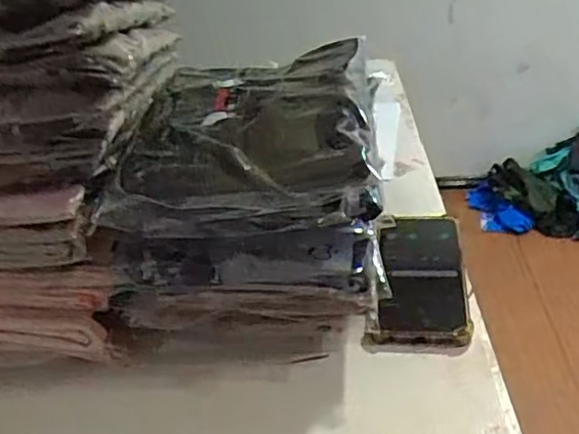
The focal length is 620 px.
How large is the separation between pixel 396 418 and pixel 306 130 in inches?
8.30

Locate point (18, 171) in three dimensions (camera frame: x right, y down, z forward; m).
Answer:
(-0.195, -0.033, 0.444)

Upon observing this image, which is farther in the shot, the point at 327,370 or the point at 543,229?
the point at 543,229

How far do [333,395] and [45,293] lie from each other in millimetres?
227

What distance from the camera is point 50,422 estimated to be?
0.454m

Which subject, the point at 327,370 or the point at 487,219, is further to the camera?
the point at 487,219

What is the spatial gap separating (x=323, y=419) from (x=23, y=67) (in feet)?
1.015

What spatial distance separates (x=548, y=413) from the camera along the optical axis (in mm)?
1564

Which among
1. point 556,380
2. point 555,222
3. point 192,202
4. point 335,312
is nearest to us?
point 192,202

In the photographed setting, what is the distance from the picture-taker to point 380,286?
44.5 centimetres

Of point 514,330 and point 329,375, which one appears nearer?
point 329,375

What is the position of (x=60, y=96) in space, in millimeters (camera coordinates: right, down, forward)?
(-153, -80, 412)

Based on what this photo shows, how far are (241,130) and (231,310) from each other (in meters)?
0.132

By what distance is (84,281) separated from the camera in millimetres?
454

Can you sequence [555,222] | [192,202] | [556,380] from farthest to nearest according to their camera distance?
[555,222], [556,380], [192,202]

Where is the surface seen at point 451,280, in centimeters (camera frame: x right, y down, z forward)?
(13.8, 5.5, 52.8)

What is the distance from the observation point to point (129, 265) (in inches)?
17.32

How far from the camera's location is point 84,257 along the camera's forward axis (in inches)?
17.36

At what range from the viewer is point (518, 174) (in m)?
2.097

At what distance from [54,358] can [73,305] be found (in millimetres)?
50

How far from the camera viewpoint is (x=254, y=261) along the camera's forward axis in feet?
1.401

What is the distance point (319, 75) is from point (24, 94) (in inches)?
8.64

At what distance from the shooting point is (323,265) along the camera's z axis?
0.424 m
